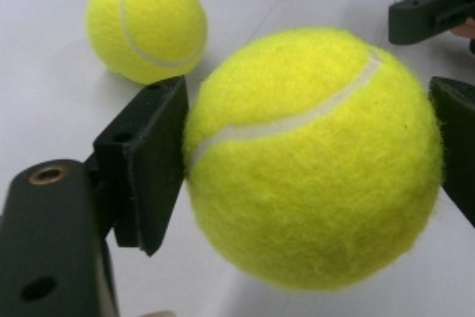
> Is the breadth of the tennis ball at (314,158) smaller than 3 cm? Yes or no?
no
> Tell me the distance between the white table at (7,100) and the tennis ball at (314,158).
21 cm
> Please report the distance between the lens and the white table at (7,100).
21 cm
